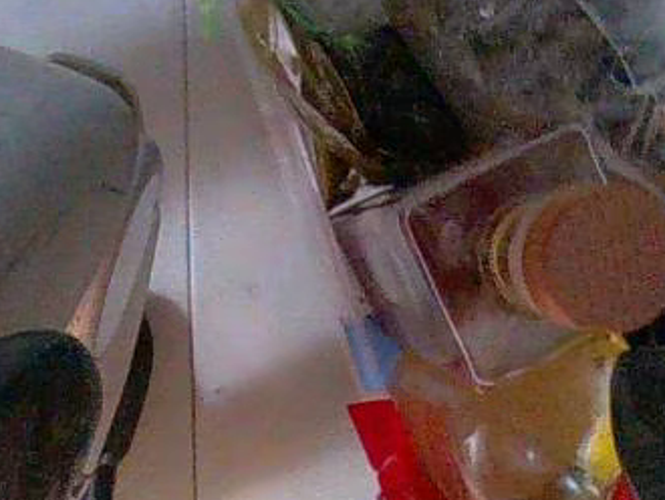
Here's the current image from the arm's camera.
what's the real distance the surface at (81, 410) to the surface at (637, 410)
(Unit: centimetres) 6.5 cm
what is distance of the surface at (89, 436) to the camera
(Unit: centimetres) 9.8 cm
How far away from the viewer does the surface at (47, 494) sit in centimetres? 8.6 cm
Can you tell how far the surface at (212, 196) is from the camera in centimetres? 60.0 cm
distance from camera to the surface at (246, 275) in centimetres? 60.5 cm
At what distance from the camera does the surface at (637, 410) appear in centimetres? 9.6 cm
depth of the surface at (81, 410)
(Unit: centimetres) 9.4 cm
